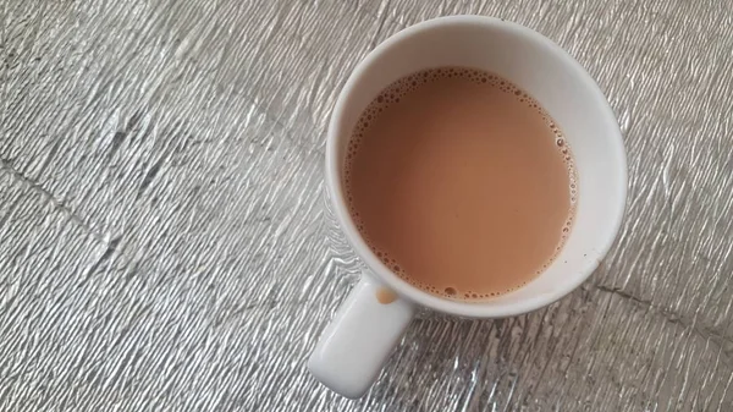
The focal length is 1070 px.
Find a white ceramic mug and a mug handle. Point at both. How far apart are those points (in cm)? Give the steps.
White ceramic mug: at (579, 126), depth ≈ 32.5 cm
Mug handle: at (359, 339), depth ≈ 29.9 cm
Offset in the image plane ≈ 9.0 cm
Depth offset = 32.5 - 29.9 = 2.6 cm
Straight-line distance = √(offset in the image plane² + depth offset²) = √(9.0² + 2.6²) = 9.4 cm
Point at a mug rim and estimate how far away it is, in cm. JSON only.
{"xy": [370, 254], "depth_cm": 29.2}
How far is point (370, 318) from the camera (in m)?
0.299
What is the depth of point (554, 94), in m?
0.330
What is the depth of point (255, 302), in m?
0.355
